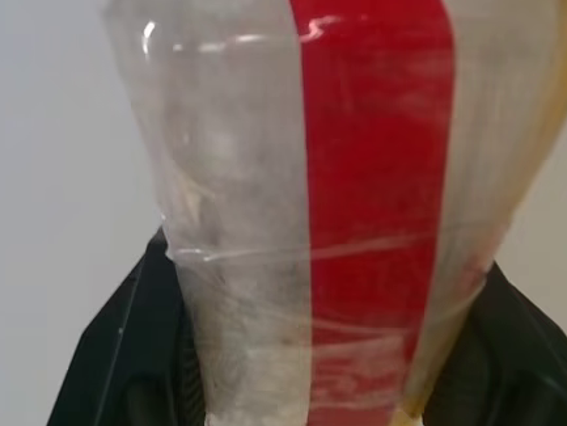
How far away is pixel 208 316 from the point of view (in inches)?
2.63

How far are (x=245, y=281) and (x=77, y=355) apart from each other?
0.023m

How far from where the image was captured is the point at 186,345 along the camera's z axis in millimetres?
66

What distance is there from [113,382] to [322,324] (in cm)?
2.6

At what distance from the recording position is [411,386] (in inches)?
2.82

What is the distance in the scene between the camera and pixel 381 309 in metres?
0.063

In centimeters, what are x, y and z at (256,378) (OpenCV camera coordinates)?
(-0.4, 2.2, 7.0)

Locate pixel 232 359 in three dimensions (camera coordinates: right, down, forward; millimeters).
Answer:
(-7, 19, 69)

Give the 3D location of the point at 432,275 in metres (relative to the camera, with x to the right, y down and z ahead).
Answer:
(0.018, 0.007, 0.063)

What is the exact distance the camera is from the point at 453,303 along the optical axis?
2.60 inches

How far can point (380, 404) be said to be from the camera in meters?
0.072

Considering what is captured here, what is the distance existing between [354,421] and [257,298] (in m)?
0.025

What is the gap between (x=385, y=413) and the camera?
0.242 feet

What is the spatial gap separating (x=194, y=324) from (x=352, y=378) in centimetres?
2.2

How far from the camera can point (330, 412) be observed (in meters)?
0.072

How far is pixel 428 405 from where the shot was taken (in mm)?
77
